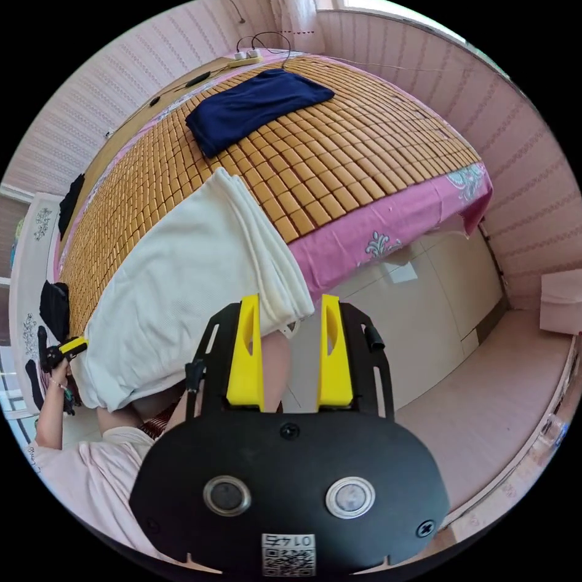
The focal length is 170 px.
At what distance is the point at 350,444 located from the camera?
37mm

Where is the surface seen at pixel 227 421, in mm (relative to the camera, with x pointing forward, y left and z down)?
(44, 20, 42)

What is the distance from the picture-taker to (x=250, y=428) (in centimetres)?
4.2

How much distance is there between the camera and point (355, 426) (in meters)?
0.043

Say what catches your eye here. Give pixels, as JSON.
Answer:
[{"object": "pink sheet", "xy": [376, 228]}]

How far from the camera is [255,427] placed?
0.140 feet

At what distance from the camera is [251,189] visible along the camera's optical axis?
0.854 feet

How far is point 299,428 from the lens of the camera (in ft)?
0.142

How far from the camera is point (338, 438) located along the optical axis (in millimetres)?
40

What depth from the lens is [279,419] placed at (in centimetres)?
4.6

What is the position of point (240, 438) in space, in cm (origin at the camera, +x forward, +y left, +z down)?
(3.9, 1.5, 4.5)
